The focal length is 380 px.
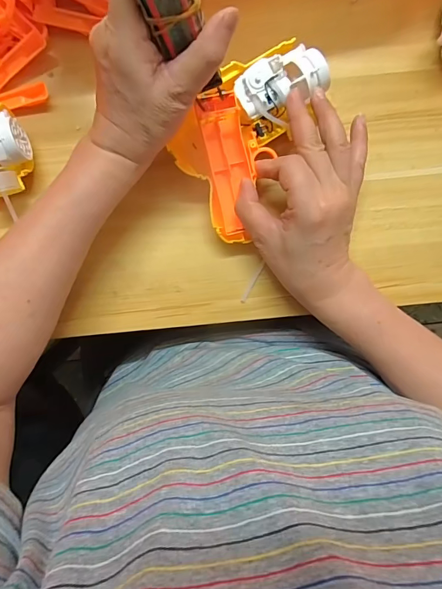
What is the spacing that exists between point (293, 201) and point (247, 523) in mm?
196

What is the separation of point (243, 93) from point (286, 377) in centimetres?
22.0

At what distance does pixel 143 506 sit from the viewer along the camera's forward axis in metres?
0.182

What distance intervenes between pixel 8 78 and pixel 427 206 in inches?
15.04

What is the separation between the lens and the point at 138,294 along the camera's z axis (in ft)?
1.091

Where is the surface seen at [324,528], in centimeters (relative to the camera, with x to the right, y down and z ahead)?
(4.4, 10.1, 17.7)

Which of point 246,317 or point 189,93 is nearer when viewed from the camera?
point 189,93

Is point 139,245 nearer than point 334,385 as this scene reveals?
No

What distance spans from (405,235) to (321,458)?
0.224 m

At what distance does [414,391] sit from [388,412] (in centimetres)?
8.6

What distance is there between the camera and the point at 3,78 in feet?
0.989

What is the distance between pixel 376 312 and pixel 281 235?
0.308ft

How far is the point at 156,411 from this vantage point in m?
0.235

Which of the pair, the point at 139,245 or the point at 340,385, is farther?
the point at 139,245

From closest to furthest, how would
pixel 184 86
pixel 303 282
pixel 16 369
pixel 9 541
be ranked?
pixel 9 541, pixel 184 86, pixel 16 369, pixel 303 282

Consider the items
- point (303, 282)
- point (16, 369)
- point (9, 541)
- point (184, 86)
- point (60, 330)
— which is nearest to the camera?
point (9, 541)

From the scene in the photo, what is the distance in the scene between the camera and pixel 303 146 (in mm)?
281

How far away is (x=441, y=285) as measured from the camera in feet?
1.155

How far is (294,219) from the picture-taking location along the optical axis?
274 millimetres

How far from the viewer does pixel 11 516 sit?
0.676 ft

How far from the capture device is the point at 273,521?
0.586 ft

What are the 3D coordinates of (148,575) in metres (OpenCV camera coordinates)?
(-0.028, 0.108, 0.154)

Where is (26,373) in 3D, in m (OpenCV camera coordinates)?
(-0.143, 0.057, 0.275)
